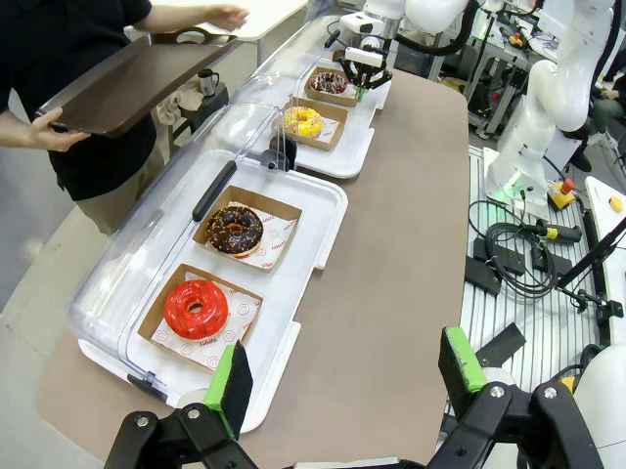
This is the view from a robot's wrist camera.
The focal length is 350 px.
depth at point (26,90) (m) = 0.462
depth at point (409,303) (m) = 0.563
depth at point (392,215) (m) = 0.662
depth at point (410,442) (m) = 0.436
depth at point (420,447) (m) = 0.432
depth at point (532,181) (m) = 0.882
